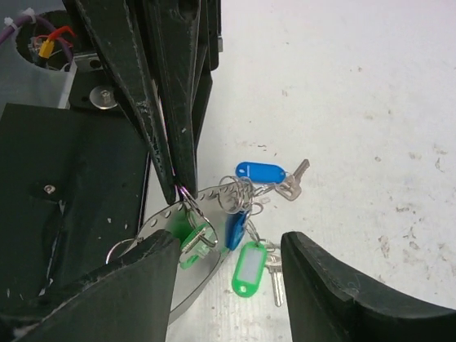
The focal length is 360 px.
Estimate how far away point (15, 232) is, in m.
0.279
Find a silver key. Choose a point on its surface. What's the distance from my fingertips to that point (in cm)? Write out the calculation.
Where the fingertips would meet: at (228, 238), depth ≈ 14.9 cm
Silver key: at (272, 264), depth ≈ 30.9 cm
Ahead = object depth - fingertip depth = 30.9 - 14.9 = 16.0 cm
Right of the fingertips ≈ 3.5 cm
Down from the fingertips ≈ 4.2 cm
Straight-line distance = √(ahead² + right² + down²) = √(16.0² + 3.5² + 4.2²) = 16.9 cm
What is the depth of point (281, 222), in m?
0.330
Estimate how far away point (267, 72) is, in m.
0.417
